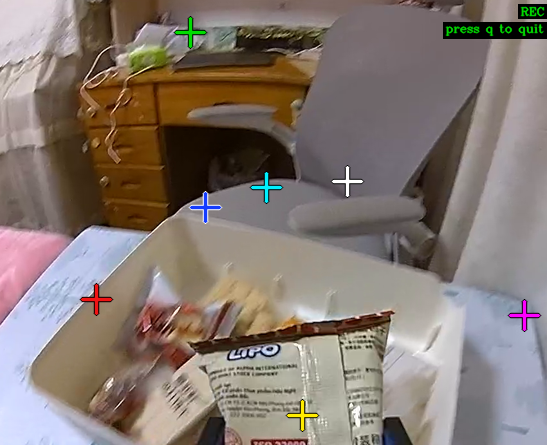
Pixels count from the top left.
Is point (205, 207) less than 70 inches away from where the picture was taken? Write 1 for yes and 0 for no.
1
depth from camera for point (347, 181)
Depth: 33.8 inches.
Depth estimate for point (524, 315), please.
16.4 inches, roughly.
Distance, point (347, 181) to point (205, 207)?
Just about 14.0 inches.
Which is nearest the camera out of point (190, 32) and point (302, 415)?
The nearer one is point (302, 415).
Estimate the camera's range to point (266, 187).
It's roughly 41.6 inches from the lens.
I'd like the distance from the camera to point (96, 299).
13.0 inches from the camera.
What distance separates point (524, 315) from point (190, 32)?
approx 59.9 inches
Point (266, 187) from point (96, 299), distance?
roughly 29.8 inches
